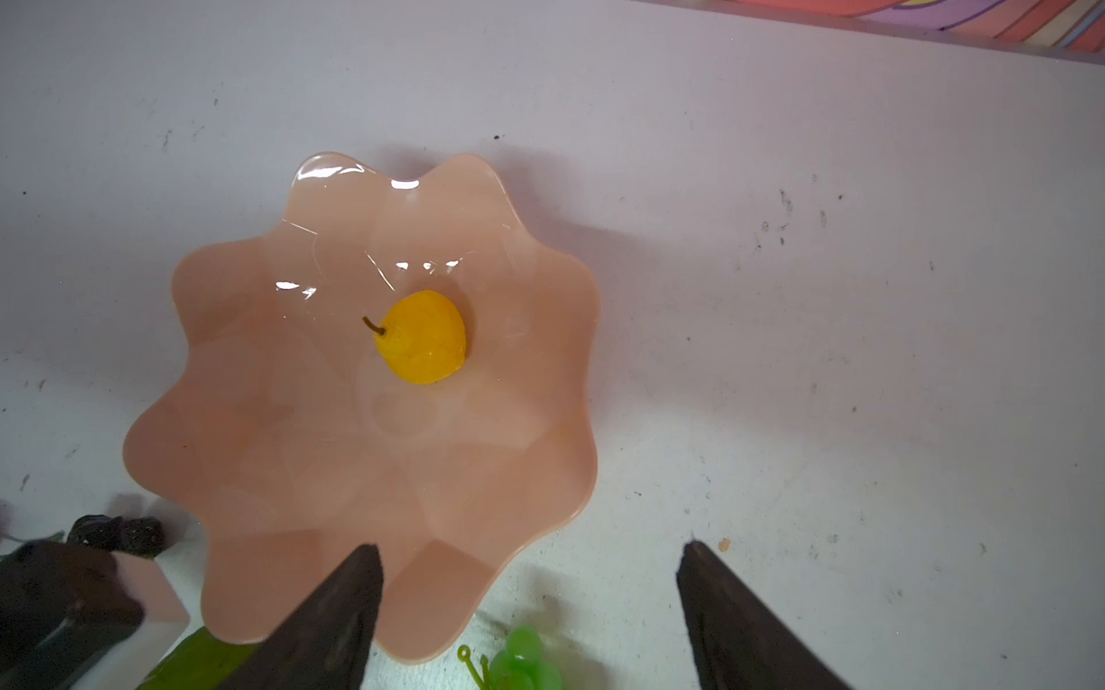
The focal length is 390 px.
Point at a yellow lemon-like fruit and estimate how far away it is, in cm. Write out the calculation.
Location: (420, 343)
Endpoints: (384, 358), (461, 318)
Apparent size = √((461 - 384)² + (358 - 318)²) = 87 px
Actual size ≈ 5.0 cm
Distance from the camera = focal length × actual size / apparent size = 390 × 5.0 / 87 = 22.4 cm
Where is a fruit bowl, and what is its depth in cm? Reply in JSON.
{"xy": [316, 456], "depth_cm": 24.2}
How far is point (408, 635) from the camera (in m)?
0.175
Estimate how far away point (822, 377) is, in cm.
24.9
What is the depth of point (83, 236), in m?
0.311
